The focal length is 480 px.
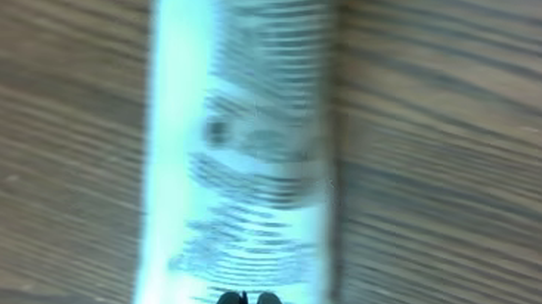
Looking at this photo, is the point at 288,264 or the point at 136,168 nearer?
the point at 288,264

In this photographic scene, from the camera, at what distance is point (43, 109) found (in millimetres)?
165

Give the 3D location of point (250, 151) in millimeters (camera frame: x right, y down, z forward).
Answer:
(-6, 0, 126)

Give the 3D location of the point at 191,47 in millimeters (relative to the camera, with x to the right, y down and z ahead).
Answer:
(-21, -27, 125)

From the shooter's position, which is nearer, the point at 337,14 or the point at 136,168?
the point at 337,14

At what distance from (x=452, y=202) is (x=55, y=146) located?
137mm

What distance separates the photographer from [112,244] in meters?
0.181

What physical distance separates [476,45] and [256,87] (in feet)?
0.214

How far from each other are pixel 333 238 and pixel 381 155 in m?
0.032

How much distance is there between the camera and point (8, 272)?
19.5 centimetres

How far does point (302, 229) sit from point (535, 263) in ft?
0.264

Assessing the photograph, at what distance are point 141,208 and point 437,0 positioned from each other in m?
0.120

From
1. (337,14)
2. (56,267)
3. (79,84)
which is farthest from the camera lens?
(56,267)

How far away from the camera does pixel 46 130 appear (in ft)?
0.549

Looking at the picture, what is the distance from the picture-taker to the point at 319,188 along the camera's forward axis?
0.451ft

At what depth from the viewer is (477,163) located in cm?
15.0

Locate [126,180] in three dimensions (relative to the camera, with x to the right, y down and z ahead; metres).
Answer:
(-0.052, 0.010, 0.170)

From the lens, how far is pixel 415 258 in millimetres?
164

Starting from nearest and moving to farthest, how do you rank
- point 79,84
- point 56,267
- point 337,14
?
point 337,14 → point 79,84 → point 56,267

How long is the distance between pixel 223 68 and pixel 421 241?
0.090 meters

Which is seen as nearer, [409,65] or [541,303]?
[409,65]

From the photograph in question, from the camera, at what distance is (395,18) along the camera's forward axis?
138mm

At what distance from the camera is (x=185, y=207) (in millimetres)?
136
